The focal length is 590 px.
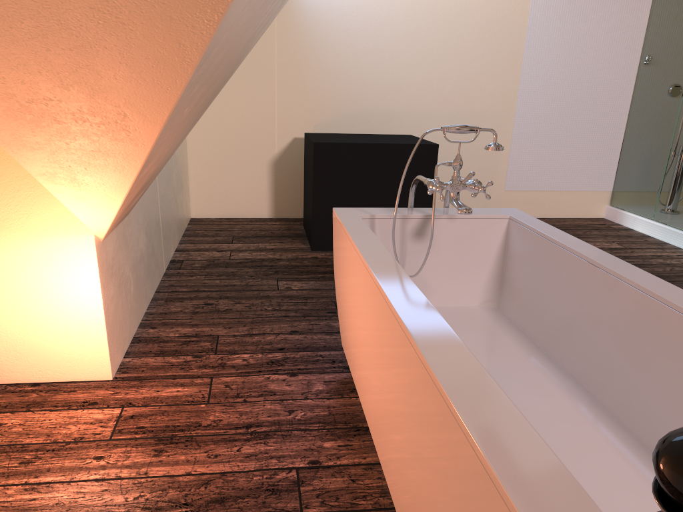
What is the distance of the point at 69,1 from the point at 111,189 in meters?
0.84

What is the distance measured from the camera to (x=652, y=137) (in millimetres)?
5017

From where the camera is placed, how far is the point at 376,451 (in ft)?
6.44

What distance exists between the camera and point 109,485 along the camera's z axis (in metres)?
1.76

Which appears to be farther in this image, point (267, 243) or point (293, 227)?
point (293, 227)

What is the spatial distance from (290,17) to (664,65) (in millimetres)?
3100

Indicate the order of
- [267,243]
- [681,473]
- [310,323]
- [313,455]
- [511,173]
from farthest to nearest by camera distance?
1. [511,173]
2. [267,243]
3. [310,323]
4. [313,455]
5. [681,473]

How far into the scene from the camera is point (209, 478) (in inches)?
71.1

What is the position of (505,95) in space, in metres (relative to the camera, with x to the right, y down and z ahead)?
(1.43, -1.61, 5.16)

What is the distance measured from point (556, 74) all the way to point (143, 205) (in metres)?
3.84

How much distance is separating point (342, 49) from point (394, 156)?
1.35 m

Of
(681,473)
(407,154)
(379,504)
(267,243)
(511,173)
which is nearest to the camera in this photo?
(681,473)

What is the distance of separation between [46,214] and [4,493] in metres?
0.92

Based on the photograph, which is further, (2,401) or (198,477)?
(2,401)

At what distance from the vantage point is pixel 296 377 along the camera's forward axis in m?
2.42

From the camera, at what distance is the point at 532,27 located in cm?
500

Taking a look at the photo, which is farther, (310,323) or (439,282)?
(310,323)

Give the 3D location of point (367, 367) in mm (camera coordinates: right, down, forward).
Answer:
(79, 261, 1764)

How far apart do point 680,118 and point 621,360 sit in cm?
389

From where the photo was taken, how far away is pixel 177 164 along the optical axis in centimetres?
438

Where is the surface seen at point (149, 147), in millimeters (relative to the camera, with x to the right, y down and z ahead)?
(-454, -313, 1395)

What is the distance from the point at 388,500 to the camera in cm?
174

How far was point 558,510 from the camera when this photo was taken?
2.39ft
